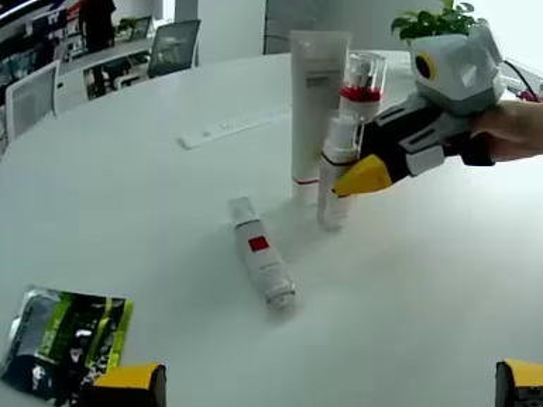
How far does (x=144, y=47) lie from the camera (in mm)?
2033

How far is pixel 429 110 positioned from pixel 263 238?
197 millimetres

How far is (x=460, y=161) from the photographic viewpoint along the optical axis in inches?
16.82

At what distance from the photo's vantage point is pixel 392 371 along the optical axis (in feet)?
0.592

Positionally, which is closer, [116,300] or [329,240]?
[116,300]

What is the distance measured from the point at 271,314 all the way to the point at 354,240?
0.118 m

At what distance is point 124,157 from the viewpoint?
45.6 centimetres

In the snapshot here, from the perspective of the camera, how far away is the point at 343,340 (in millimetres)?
206

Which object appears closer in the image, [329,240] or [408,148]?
[408,148]

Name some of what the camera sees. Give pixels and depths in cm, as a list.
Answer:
- desk (412, 359): 18.5 cm

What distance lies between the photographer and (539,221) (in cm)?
30.2

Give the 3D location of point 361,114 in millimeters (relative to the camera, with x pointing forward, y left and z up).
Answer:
(281, -87, 91)

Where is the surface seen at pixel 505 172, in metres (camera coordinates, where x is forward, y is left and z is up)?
(0.406, -0.407, 0.067)

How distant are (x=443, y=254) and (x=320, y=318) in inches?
6.01

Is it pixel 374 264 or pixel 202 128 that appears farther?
pixel 202 128

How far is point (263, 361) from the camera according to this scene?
0.647ft

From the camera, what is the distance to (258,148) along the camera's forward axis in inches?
17.57
